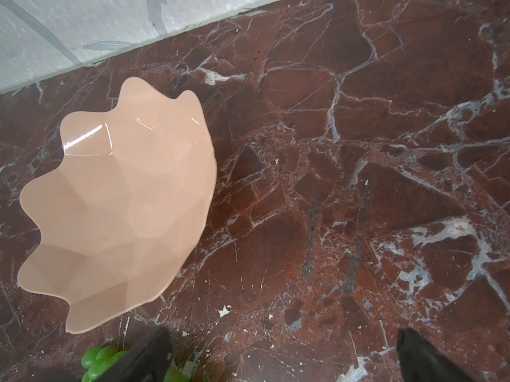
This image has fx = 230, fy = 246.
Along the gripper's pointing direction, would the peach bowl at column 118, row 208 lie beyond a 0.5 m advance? no
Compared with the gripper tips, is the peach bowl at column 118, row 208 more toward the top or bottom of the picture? top
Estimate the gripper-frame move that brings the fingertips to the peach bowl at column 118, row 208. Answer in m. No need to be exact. left: 0.22 m, down: 0.05 m, forward: 0.21 m
